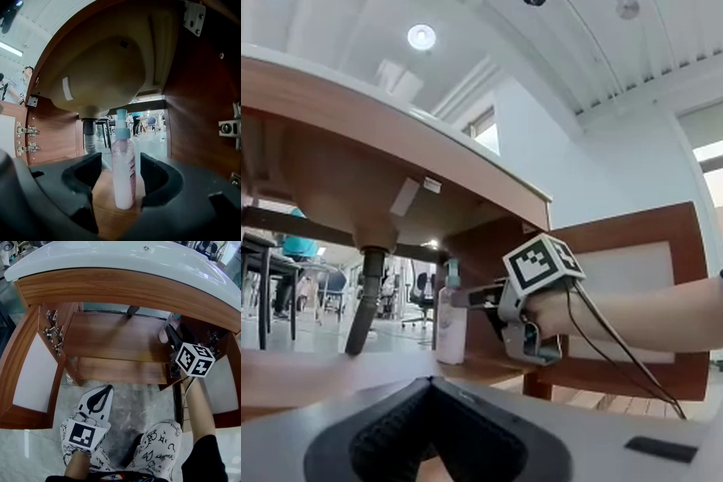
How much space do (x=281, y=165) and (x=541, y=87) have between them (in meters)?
2.414

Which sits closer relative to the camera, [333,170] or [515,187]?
[333,170]

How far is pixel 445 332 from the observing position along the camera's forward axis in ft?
1.203

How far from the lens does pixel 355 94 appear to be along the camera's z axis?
8.14 inches

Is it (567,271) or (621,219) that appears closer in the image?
(567,271)

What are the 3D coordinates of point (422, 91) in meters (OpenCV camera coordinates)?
(-1.187, -3.458, 4.493)

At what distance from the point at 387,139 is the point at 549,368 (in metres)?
0.428

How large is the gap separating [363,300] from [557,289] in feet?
1.001

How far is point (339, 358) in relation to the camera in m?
0.288

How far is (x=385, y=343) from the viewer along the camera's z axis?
126.3 centimetres

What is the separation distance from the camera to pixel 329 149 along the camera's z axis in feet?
0.808

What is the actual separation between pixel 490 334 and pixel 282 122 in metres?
0.528

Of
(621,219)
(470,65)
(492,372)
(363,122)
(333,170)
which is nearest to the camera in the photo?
(363,122)

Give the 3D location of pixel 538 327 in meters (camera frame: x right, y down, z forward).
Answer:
(0.080, 0.113, 0.286)

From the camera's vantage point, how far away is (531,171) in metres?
3.054

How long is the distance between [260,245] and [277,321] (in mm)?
1552

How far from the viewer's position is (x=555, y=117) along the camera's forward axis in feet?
7.850

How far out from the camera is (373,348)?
1.054m

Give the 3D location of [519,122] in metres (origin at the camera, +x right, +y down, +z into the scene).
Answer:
(0.649, -1.851, 3.388)

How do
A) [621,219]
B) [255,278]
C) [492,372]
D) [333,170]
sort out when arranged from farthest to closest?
[255,278] > [621,219] > [492,372] > [333,170]

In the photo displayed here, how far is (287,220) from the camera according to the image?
0.379 metres

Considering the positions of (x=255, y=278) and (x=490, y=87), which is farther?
(x=490, y=87)

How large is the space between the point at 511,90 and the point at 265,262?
4.347 metres
